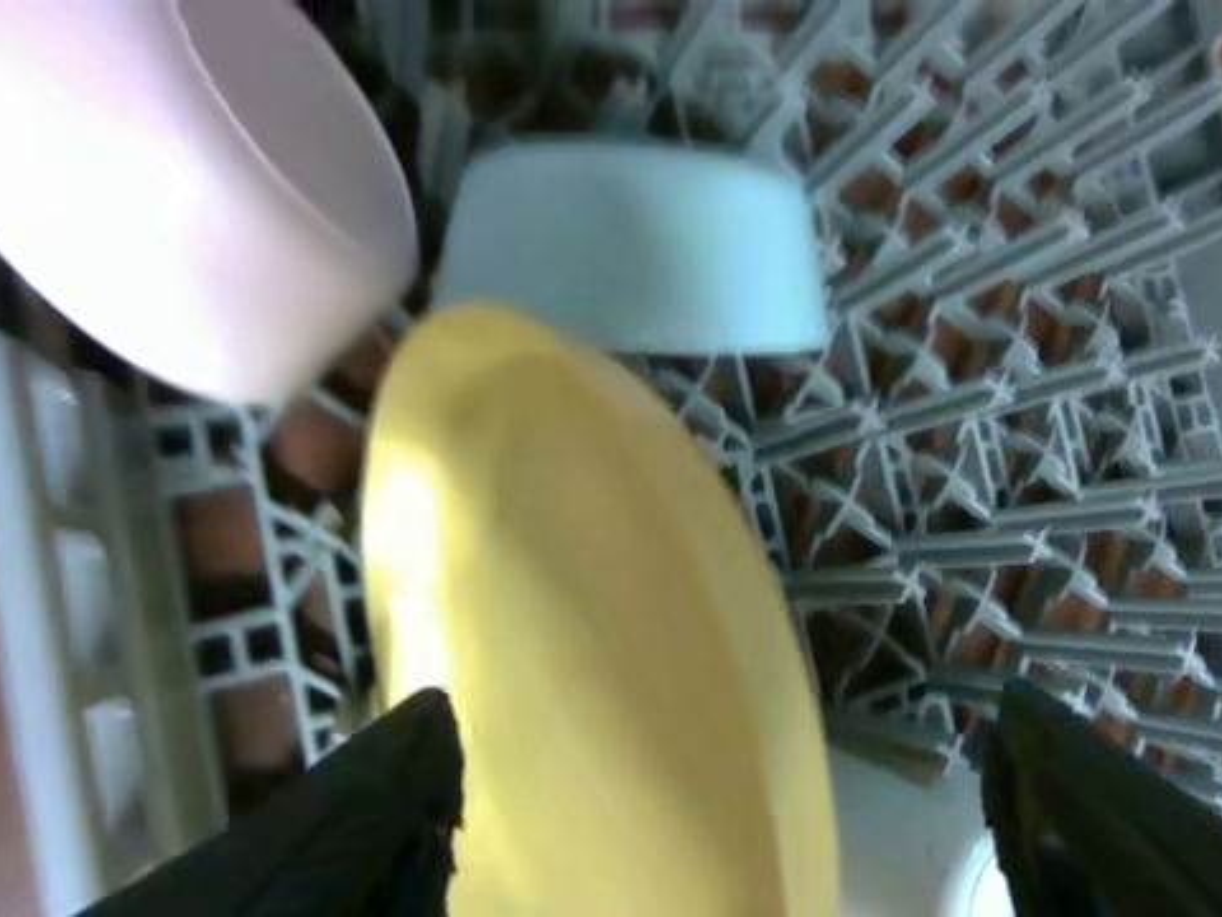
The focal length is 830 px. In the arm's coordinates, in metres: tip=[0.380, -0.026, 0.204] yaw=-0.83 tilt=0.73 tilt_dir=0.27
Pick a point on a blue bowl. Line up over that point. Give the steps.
Blue bowl: pixel (630, 253)
Where the gripper would land: (491, 670)
Offset right in the image ≈ 0.012 m
Offset up in the image ≈ 0.102 m
Image right, in the arm's axes = (cos(yaw), sin(yaw)) = (cos(-0.83), sin(-0.83)) = (0.675, -0.738)
Image up, in the arm's axes = (-sin(yaw), cos(yaw)) = (0.738, 0.675)
Move = offset right · image right + offset up · image up = 0.012 · (0.675, -0.738) + 0.102 · (0.738, 0.675) = (0.083, 0.060) m
New position = tip + move = (0.380, -0.026) + (0.083, 0.060) = (0.463, 0.034) m
Length of the move = √(0.083² + 0.060²) = 0.102 m
Lined up to begin with (within 0.02 m)? 0.102 ≥ 0.02, so no
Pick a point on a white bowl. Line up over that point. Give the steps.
White bowl: pixel (146, 189)
Where the gripper would land: (491, 670)
Offset right in the image ≈ -0.086 m
Offset up in the image ≈ 0.098 m
Image right, in the arm's axes = (cos(yaw), sin(yaw)) = (cos(-0.83), sin(-0.83)) = (0.675, -0.738)
Image up, in the arm's axes = (-sin(yaw), cos(yaw)) = (0.738, 0.675)
Move = offset right · image right + offset up · image up = -0.086 · (0.675, -0.738) + 0.098 · (0.738, 0.675) = (0.014, 0.130) m
New position = tip + move = (0.380, -0.026) + (0.014, 0.130) = (0.394, 0.104) m
Length of the move = √(0.014² + 0.130²) = 0.131 m
Lined up to begin with (within 0.02 m)? 0.131 ≥ 0.02, so no
